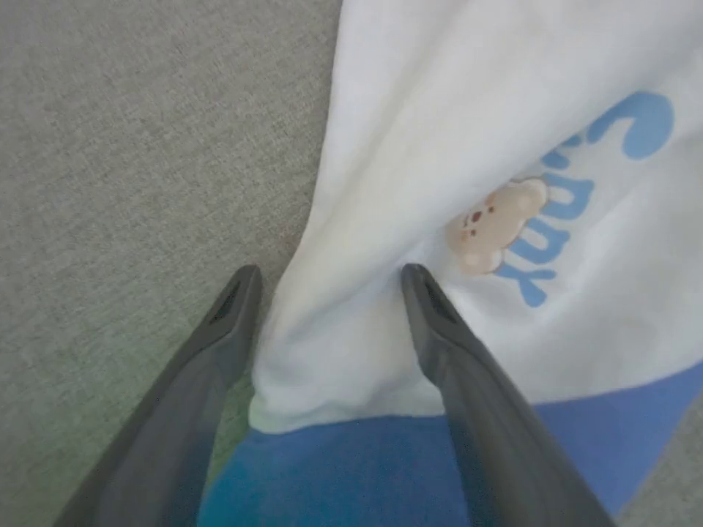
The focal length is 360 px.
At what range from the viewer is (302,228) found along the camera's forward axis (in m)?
0.102

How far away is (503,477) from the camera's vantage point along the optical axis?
5.9 centimetres

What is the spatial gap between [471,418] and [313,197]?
68 mm

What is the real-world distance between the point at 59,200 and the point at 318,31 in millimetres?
95

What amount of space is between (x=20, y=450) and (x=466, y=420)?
4.18 inches

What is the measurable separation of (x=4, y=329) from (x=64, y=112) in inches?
2.57

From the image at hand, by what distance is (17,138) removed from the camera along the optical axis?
94 millimetres

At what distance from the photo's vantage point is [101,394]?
86mm

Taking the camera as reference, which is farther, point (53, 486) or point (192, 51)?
point (192, 51)

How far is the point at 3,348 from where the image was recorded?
3.31 inches

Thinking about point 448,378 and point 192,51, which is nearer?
point 448,378

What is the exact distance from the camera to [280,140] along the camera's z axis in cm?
10.5

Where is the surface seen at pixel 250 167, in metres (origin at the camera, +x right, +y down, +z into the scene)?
(-0.030, -0.028, 0.103)

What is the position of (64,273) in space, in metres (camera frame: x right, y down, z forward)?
(-0.079, 0.003, 0.090)

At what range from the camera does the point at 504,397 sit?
71mm

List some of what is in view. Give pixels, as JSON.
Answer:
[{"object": "light-blue lettering", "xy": [557, 244]}]

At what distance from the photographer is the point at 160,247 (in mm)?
95
